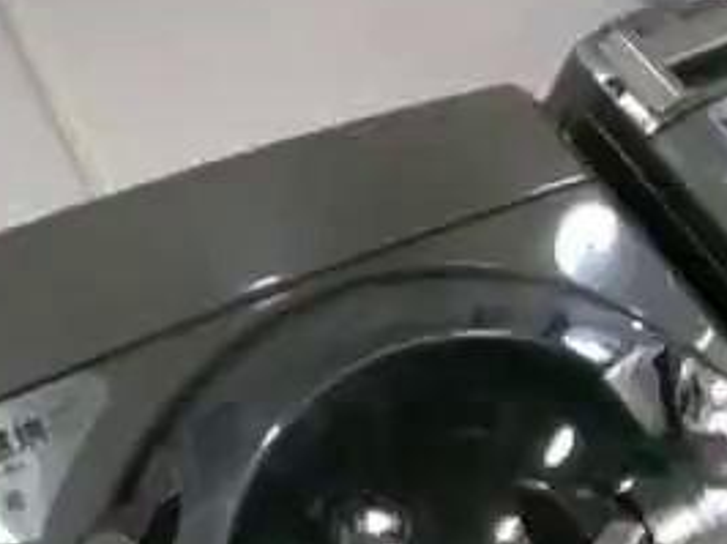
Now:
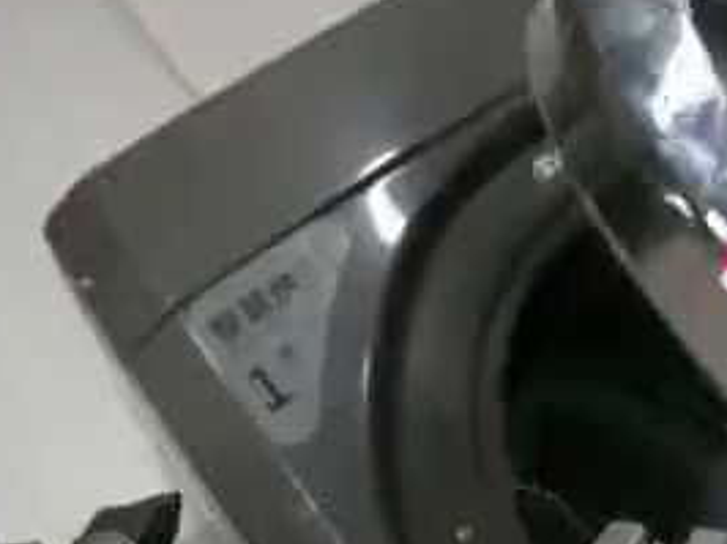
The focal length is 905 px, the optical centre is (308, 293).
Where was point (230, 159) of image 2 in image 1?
[16, 294]
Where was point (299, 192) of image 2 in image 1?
[77, 340]
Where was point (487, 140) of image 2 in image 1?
[269, 322]
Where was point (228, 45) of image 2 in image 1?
[126, 142]
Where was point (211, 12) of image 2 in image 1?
[118, 108]
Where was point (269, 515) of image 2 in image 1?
out of view
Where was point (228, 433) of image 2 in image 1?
out of view
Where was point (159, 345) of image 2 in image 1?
out of view
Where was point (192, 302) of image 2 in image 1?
out of view
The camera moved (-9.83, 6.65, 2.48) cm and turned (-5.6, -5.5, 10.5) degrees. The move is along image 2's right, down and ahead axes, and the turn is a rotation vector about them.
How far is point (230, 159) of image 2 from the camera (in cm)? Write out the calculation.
In image 1: (16, 294)
Lens distortion: small
With the camera's turn undone = (16, 294) rotated by (5.6, 5.5, -10.5) degrees = (105, 251)
Disparity in x = 105 - 230 = -125 px
Pixels from centre = 105 - 308 = -203 px
Depth = (focal length · move right - pixels from centre · move ahead) / disparity = (905 · (-9.83) - (-203) · 2.48) / (-125) = (-8896.15 - (-503.44)) / (-125) = -8392.71 / (-125) = 67.1 cm
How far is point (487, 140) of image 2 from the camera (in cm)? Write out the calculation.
In image 1: (269, 322)
Lens distortion: small
With the camera's turn undone = (269, 322) rotated by (5.6, 5.5, -10.5) degrees = (353, 233)
Disparity in x = 353 - 487 = -134 px
Pixels from centre = 353 - 308 = 45 px
Depth = (focal length · move right - pixels from centre · move ahead) / disparity = (905 · (-9.83) - 45 · 2.48) / (-134) = (-8896.15 - 111.6) / (-134) = -9007.75 / (-134) = 67.2 cm
